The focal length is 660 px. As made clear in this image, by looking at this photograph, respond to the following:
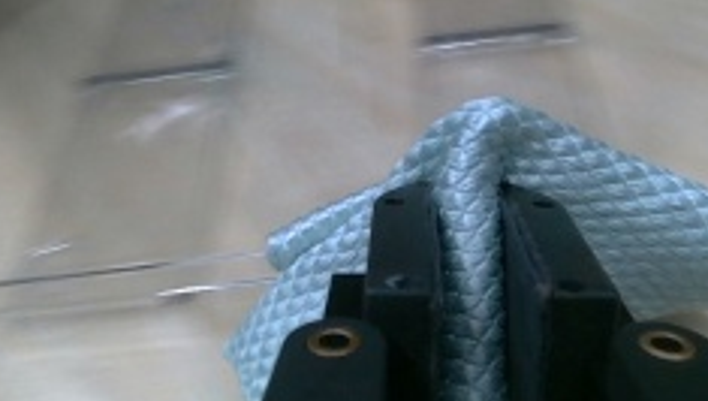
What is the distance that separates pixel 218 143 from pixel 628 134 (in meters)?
0.11

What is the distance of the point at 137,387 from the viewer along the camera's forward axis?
140 mm

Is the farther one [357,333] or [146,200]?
[146,200]

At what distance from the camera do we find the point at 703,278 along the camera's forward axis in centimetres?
9.8

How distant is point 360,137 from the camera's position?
17.5cm

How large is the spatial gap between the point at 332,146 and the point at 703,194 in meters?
0.10

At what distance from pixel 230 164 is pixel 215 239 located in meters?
0.02

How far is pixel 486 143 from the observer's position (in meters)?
0.10

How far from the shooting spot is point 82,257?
16.6cm

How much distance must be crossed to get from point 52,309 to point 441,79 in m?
0.12

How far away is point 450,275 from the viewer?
0.09 meters

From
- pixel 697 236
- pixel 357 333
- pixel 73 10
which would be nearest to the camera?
pixel 357 333

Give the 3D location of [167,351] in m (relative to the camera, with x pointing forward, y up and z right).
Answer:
(0.145, -0.032, -0.040)

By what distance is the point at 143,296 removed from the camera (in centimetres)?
15.5

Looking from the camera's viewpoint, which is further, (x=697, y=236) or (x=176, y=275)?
(x=176, y=275)

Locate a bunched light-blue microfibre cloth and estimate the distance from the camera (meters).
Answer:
[601, 230], 0.102 meters

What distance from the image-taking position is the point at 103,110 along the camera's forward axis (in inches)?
7.95

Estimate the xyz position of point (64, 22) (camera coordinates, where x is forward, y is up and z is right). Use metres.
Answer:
(0.239, 0.063, -0.103)
